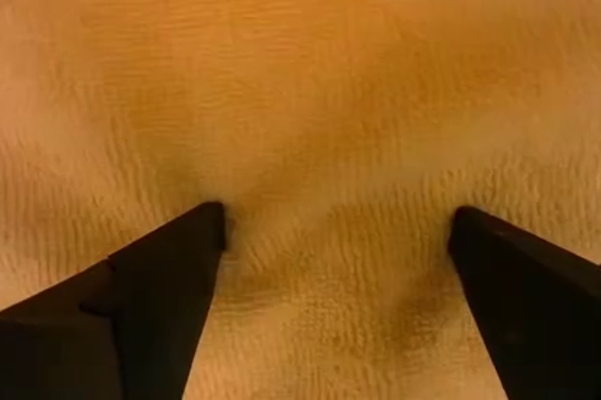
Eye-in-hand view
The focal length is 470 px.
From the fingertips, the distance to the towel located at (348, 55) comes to 39 mm.
